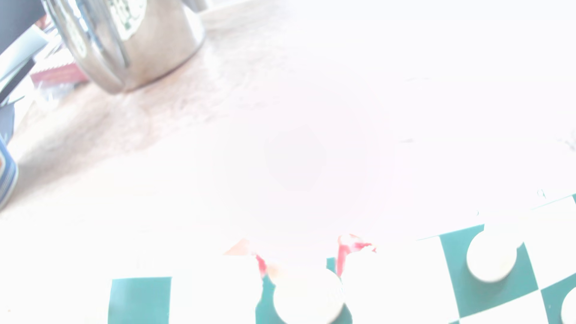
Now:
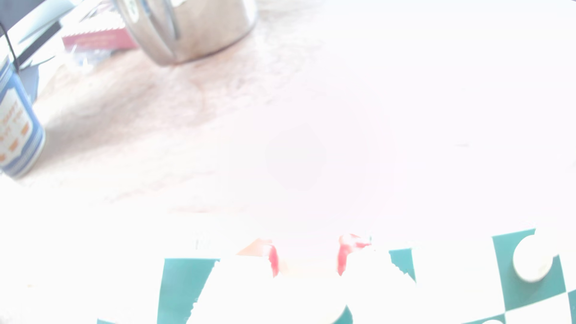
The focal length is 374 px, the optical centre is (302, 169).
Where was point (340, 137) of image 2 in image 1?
[276, 147]
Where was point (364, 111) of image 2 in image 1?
[301, 118]
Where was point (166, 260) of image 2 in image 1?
[115, 282]
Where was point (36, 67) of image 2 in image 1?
[12, 104]
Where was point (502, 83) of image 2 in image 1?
[455, 71]
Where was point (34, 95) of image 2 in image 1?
[11, 132]
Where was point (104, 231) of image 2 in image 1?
[65, 256]
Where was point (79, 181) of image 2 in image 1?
[45, 211]
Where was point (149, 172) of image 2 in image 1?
[101, 198]
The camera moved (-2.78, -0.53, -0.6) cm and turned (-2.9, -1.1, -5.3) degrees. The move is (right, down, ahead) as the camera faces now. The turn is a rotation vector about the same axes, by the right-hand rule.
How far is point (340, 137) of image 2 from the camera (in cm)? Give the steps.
Match in image 1: (276, 147)
Lens distortion: small
Corrected for the turn = (276, 147) rotated by (2.9, 1.1, 5.3) degrees = (286, 126)
Shift in x = 286 − 340 = -54 px
Pixels from centre = 286 − 302 = -16 px
Depth = (focal length × move right − pixels from centre × move ahead) ÷ shift = (374 × (-2.78) − (-16) × (-0.6)) ÷ (-54) = (-1039.72 − 9.6) ÷ (-54) = -1049.32 ÷ (-54) = 19.4 cm
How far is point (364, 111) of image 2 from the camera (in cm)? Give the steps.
Match in image 1: (301, 118)
Lens distortion: small
Corrected for the turn = (301, 118) rotated by (2.9, 1.1, 5.3) degrees = (314, 99)
Shift in x = 314 − 364 = -50 px
Pixels from centre = 314 − 302 = 12 px
Depth = (focal length × move right − pixels from centre × move ahead) ÷ shift = (374 × (-2.78) − 12 × (-0.6)) ÷ (-50) = (-1039.72 − (-7.2)) ÷ (-50) = -1032.52 ÷ (-50) = 20.7 cm
